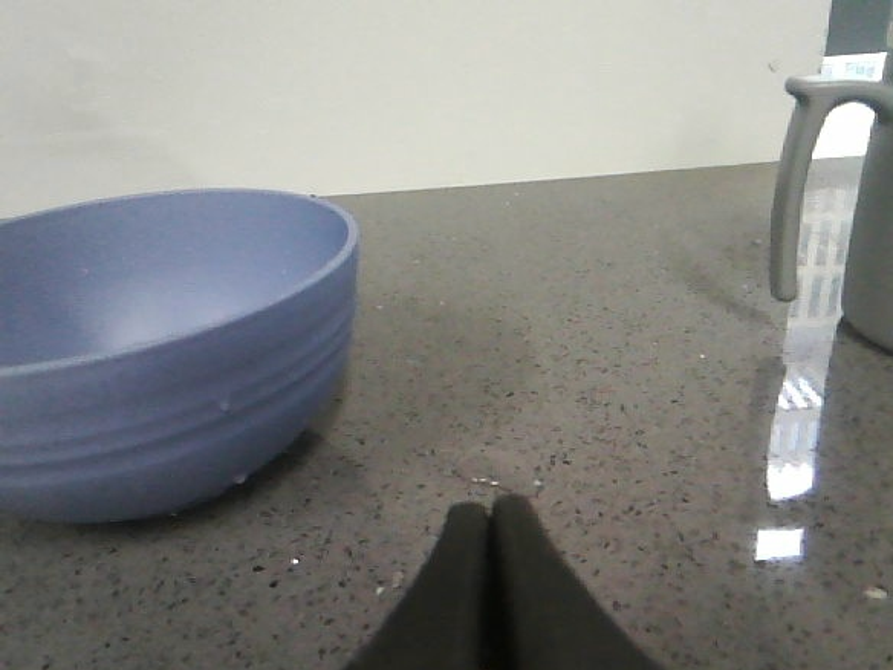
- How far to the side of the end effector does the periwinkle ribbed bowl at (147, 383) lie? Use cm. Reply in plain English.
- The lateral move that lines the hand up with the periwinkle ribbed bowl is 8.4 centimeters to the left.
